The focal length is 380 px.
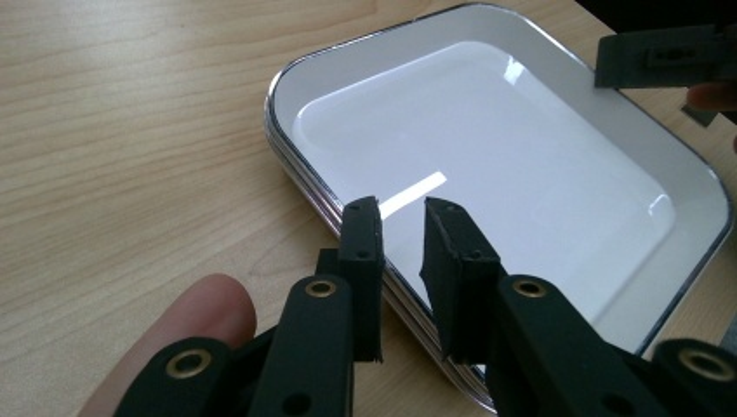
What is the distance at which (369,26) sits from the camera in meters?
0.226

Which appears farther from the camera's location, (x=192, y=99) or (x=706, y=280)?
(x=706, y=280)

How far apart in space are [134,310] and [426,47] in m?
0.174

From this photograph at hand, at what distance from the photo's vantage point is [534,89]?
0.205 metres

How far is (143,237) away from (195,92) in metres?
0.072

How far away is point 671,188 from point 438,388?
162mm

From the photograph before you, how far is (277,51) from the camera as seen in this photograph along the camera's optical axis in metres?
0.192

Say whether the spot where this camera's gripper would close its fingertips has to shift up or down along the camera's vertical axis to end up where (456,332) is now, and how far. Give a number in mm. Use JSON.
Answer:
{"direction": "down", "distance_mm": 18}

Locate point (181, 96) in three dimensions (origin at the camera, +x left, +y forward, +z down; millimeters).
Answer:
(80, 161, -48)

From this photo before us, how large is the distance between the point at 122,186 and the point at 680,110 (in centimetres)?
34.9

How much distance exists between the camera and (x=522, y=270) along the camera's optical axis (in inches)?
6.13

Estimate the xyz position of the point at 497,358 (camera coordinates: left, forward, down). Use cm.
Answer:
(-2.4, 7.0, 2.8)

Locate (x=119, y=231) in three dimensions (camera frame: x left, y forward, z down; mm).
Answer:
(83, 124, 8)

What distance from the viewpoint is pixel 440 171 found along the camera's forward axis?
0.172 m

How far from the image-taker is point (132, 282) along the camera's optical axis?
0.384 feet

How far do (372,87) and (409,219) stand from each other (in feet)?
0.235

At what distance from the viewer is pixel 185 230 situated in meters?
0.130

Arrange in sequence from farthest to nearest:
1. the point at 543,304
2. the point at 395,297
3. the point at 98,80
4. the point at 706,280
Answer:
the point at 706,280, the point at 98,80, the point at 395,297, the point at 543,304

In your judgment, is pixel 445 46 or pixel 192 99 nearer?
pixel 192 99

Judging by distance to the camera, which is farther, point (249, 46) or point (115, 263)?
point (249, 46)

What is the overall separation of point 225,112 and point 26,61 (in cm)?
7.7

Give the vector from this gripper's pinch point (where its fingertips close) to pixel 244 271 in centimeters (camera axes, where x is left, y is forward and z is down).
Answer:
(5.2, 1.5, 1.4)

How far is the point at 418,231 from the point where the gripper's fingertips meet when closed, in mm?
37

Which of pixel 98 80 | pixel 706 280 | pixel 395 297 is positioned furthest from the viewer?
pixel 706 280

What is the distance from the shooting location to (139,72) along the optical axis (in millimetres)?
162

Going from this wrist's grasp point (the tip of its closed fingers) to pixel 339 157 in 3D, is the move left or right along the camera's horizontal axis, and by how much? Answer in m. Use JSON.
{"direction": "left", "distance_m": 0.022}

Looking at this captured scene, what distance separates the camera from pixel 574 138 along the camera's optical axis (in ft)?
0.649
